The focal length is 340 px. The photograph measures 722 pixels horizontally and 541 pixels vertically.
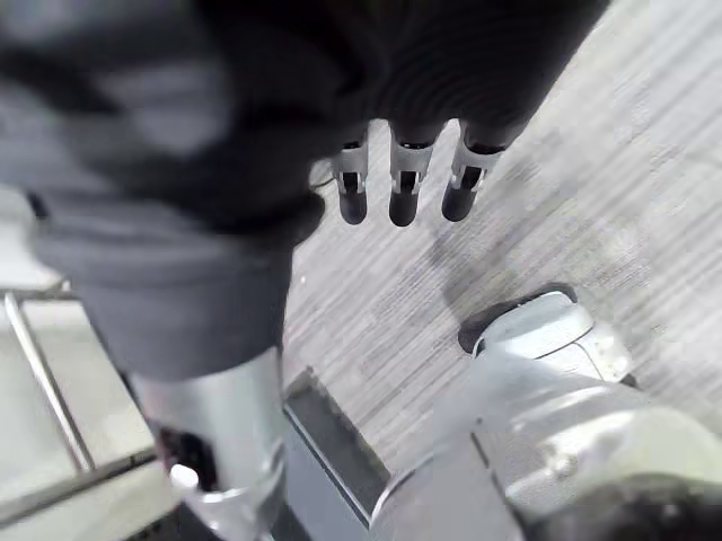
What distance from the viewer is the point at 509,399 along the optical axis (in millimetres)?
214

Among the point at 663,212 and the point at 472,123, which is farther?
the point at 663,212

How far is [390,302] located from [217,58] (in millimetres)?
610

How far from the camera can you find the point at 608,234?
0.522 m

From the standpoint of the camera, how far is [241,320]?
0.212ft

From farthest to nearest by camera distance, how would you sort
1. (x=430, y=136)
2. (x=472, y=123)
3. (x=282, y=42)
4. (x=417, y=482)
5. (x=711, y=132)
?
(x=711, y=132) > (x=417, y=482) > (x=430, y=136) > (x=472, y=123) > (x=282, y=42)

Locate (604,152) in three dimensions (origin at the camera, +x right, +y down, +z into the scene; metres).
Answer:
(0.392, -0.203, 0.528)

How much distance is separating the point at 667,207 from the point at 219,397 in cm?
66.5

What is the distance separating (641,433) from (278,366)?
17.0 centimetres

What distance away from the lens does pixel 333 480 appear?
0.534 metres

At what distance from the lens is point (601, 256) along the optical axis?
52.4 centimetres

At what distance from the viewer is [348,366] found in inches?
26.22

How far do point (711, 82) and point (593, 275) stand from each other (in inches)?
12.60

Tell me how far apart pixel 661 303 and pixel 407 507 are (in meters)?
0.550

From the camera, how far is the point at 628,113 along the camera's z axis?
1.698ft

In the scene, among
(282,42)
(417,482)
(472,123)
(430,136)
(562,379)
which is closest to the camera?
(282,42)

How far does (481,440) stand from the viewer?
0.583 ft

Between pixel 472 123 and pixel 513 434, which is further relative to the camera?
pixel 513 434

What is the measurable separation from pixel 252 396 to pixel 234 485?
0.024 m

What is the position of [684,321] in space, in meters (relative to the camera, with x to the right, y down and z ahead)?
(0.479, 0.055, 0.485)

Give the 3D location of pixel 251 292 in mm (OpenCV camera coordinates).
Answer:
(-18, 2, 62)

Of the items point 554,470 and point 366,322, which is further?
point 366,322

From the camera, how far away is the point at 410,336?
2.055 feet
